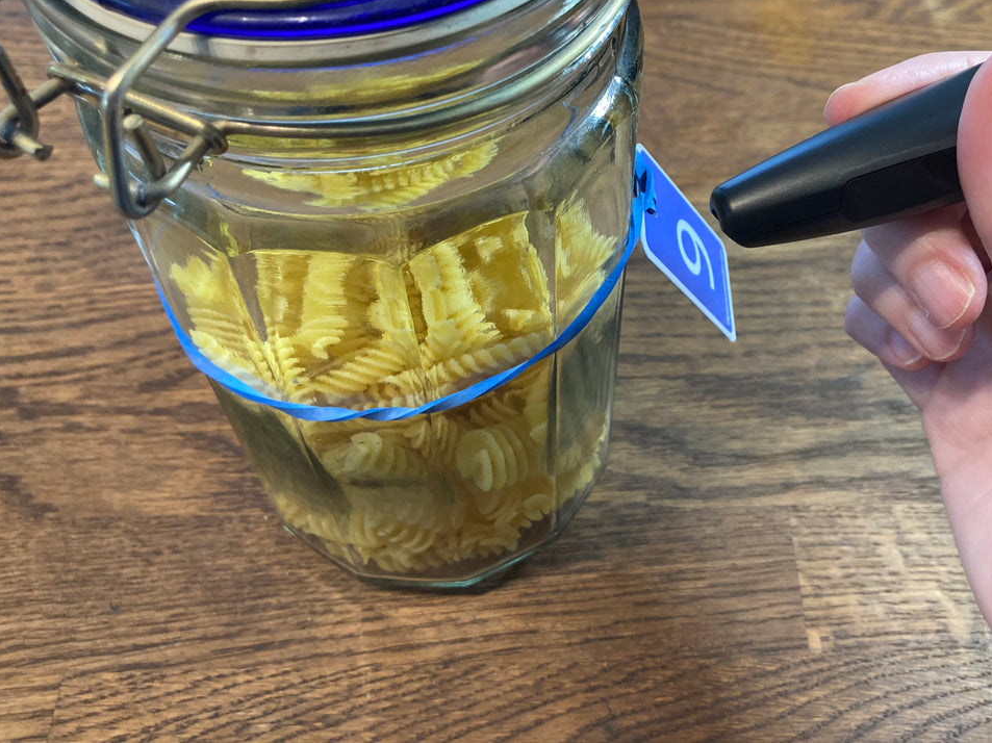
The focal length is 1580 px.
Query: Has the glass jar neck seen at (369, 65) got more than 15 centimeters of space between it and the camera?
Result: Yes.
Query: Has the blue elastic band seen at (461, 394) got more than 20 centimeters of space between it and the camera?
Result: Yes.
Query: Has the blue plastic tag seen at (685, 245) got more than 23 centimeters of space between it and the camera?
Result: Yes.
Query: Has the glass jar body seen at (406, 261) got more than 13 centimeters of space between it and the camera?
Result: Yes.
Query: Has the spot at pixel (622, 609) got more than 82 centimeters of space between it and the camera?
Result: No.
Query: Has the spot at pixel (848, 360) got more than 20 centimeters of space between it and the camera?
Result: Yes.
